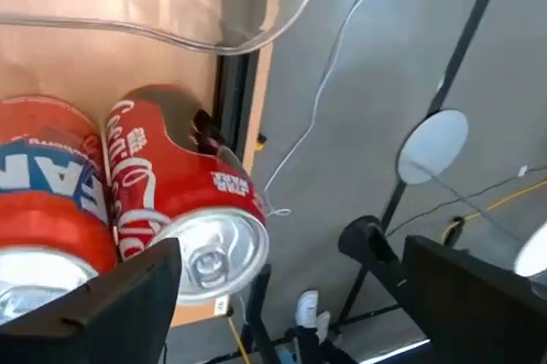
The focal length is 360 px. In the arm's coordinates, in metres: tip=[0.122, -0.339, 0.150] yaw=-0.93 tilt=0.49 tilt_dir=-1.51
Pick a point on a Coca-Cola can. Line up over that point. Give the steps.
Coca-Cola can: pixel (190, 209)
Going straight down, the gripper lands at: (230, 180)
Error right in the picture ≈ -0.019 m
Error up in the picture ≈ -0.004 m
Picture right, in the arm's axes = (cos(yaw), sin(yaw)) = (cos(-0.93), sin(-0.93)) = (0.598, -0.802)
Picture up, in the arm's axes = (-sin(yaw), cos(yaw)) = (0.802, 0.598)
Move = error right × picture right + error up × picture up = -0.019 × (0.598, -0.802) + (-0.004) × (0.802, 0.598) = (-0.015, 0.013) m
Goal = tip + move = (0.122, -0.339) + (-0.015, 0.013) = (0.107, -0.326) m
Distance to move = √((-0.015)² + 0.013²) = 0.01985 m
Lined up already (within 0.02 m)? 0.01985 < 0.02, so yes
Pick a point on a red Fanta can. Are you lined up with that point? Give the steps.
Red Fanta can: pixel (15, 209)
Going straight down, the gripper lands at: (230, 180)
Error right in the picture ≈ -0.076 m
Error up in the picture ≈ 0.003 m
Picture right, in the arm's axes = (cos(yaw), sin(yaw)) = (cos(-0.93), sin(-0.93)) = (0.598, -0.802)
Picture up, in the arm's axes = (-sin(yaw), cos(yaw)) = (0.802, 0.598)
Move = error right × picture right + error up × picture up = -0.076 × (0.598, -0.802) + 0.003 × (0.802, 0.598) = (-0.043, 0.063) m
Goal = tip + move = (0.122, -0.339) + (-0.043, 0.063) = (0.079, -0.276) m
Distance to move = √((-0.043)² + 0.063²) = 0.076 m
Lined up (within 0.02 m)? 0.076 ≥ 0.02, so no
